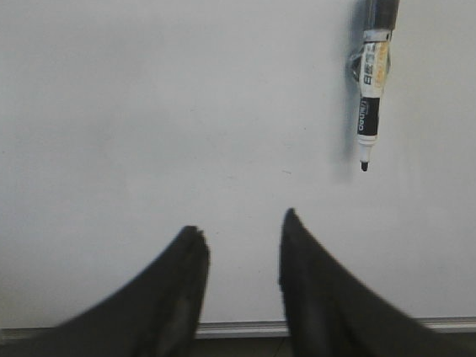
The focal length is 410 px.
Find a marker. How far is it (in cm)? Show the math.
Position in the image: (382, 0)
Endpoints: (359, 72), (386, 76)
Size in pixels = √((386 - 359)² + (76 - 72)²) = 27 px
Real size ≈ 1.9 cm
Depth = focal length × real size / size in pixels = 410 × 1.9 / 27 = 28.9 cm
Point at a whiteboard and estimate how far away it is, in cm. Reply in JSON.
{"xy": [150, 107], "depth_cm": 33.1}
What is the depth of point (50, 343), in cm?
6.1
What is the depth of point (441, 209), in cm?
36.1
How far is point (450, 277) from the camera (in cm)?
38.5
